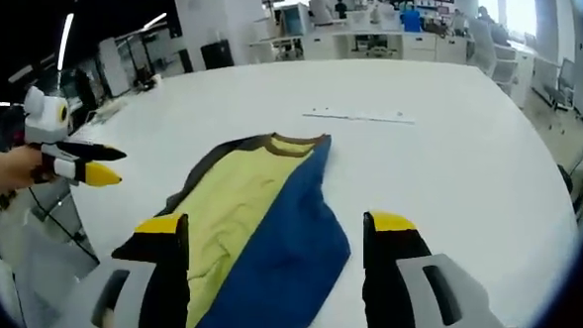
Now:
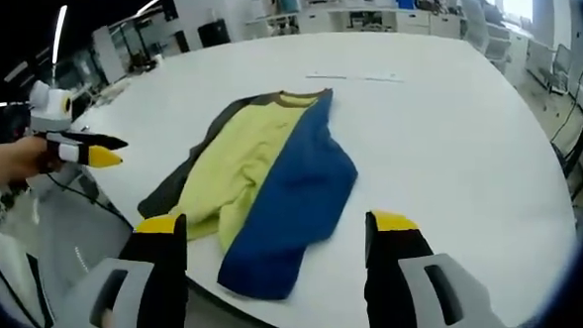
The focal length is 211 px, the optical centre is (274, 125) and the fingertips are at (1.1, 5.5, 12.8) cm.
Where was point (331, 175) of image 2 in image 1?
[318, 255]
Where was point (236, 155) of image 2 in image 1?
[213, 215]
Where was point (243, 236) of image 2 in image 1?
[210, 320]
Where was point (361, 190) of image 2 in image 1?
[352, 269]
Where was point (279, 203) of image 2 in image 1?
[257, 281]
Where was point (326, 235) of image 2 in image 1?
[305, 326]
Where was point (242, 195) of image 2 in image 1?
[214, 269]
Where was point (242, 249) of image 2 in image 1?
out of view
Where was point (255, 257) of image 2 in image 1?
out of view
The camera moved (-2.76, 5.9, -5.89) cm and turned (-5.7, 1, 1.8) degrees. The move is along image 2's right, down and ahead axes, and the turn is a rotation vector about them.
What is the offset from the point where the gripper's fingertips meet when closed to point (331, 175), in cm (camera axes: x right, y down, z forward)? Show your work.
In image 1: (318, 255)
Lens distortion: too large to triangulate
Estimated depth ≈ 28.2 cm
Right of the camera ≈ 7.9 cm
Down from the camera ≈ 7.1 cm
From the fingertips = (right, down, depth) - fingertips = (7.9, 7.1, 28.2) - (1.1, 5.5, 12.8) = (6.8, 1.6, 15.4) cm
Between the fingers? no
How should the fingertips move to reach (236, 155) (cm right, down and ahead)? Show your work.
In image 1: (213, 215)
Lens distortion: too large to triangulate
Estimated depth ≈ 36.7 cm
Right of the camera ≈ -6.9 cm
Down from the camera ≈ 5.3 cm
From the fingertips = (right, down, depth) - fingertips = (-6.9, 5.3, 36.7) - (1.1, 5.5, 12.8) = (-8.0, -0.2, 23.9) cm
Between the fingers? no
